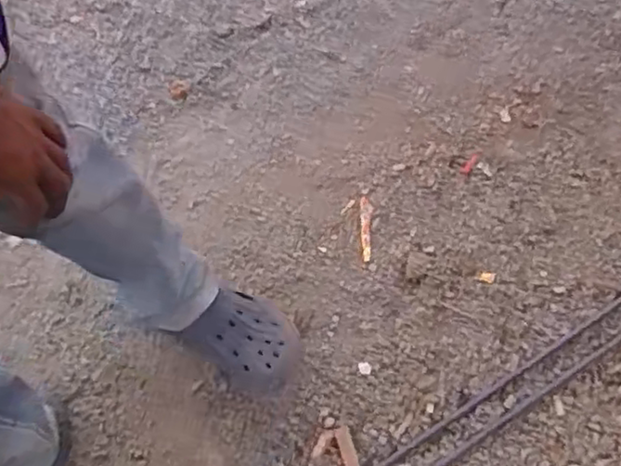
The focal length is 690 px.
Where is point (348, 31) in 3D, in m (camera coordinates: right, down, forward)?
(0.072, -0.375, 1.271)

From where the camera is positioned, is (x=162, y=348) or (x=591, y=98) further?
(x=591, y=98)

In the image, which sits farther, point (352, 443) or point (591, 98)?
point (591, 98)

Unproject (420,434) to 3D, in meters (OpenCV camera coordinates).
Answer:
(0.145, 0.267, 0.902)

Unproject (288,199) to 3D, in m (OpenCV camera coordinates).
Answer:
(-0.035, -0.055, 1.114)

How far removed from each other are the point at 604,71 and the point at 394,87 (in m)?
0.366

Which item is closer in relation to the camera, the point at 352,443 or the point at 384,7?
the point at 352,443

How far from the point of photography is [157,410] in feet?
3.189

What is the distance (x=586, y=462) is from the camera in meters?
0.852

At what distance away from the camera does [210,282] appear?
3.096 ft

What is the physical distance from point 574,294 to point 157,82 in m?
0.810

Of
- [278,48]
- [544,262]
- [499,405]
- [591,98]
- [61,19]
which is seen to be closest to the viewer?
[499,405]

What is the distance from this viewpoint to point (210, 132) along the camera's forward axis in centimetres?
120.2

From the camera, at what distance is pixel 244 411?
0.955 m

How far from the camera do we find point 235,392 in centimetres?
96.8

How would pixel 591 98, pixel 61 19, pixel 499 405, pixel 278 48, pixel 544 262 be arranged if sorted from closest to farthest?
pixel 499 405 < pixel 544 262 < pixel 591 98 < pixel 278 48 < pixel 61 19

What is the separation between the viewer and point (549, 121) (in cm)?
111.8

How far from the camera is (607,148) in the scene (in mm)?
1080

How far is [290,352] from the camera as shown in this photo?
0.906 meters

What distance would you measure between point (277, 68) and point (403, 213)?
0.379 metres

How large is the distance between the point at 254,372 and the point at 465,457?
0.295 metres

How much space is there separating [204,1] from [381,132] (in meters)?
0.480

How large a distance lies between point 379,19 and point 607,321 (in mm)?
693
